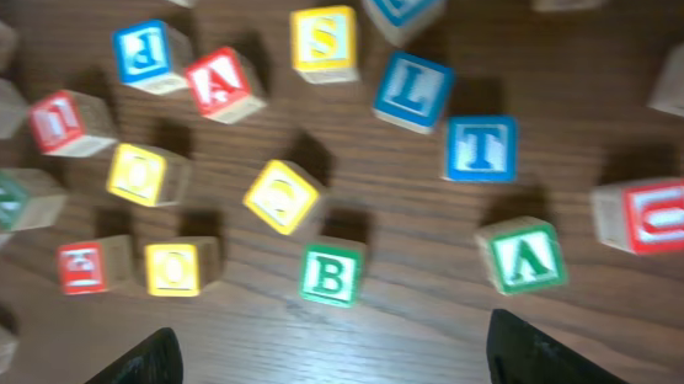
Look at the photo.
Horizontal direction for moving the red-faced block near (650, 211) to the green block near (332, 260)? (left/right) left
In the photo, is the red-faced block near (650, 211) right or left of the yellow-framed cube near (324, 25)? right
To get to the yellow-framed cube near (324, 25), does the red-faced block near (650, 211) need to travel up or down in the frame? up
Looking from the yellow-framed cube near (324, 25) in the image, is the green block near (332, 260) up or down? down
